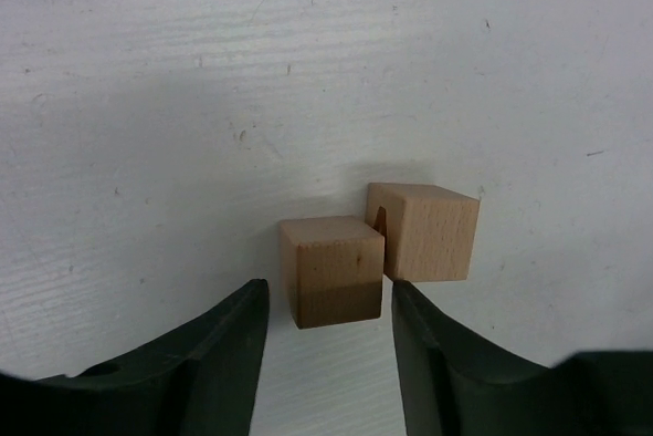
1. From the tips of the fingers, how far is it to the tan cube located at column 427, row 224 in centimeters?
Close to 5 cm.
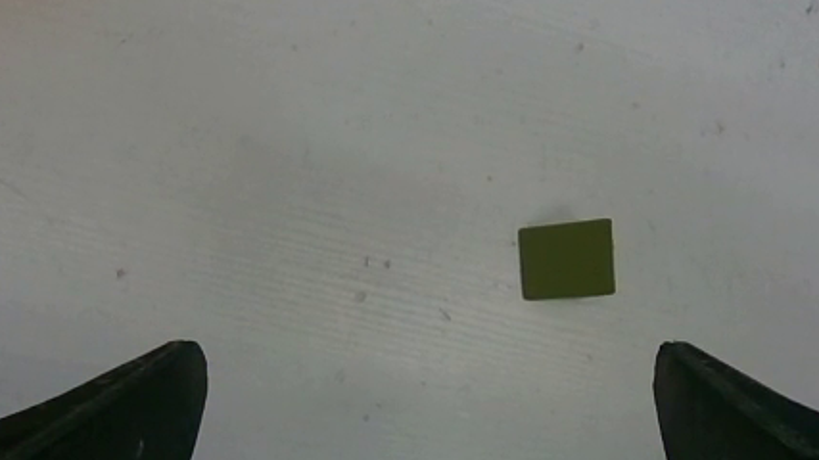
2. From the tips of the fingers, how far is it to the small olive-green block in centimeters?
Close to 15 cm.
